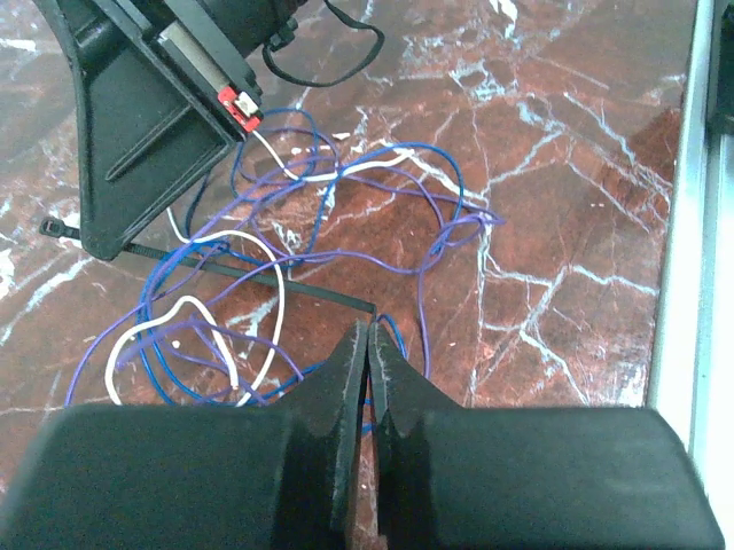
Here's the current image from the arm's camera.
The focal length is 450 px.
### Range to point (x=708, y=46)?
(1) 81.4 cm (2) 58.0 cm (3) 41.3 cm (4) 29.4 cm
(4)

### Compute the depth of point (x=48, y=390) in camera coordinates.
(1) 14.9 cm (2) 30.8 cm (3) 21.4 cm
(3)

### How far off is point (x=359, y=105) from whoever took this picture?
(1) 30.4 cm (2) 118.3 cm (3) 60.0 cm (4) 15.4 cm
(1)

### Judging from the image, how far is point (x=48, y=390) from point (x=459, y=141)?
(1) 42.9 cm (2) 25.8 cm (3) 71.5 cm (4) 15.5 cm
(2)

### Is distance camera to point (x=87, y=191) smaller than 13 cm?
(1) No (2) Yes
(1)

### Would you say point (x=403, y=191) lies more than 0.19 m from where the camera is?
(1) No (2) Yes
(2)

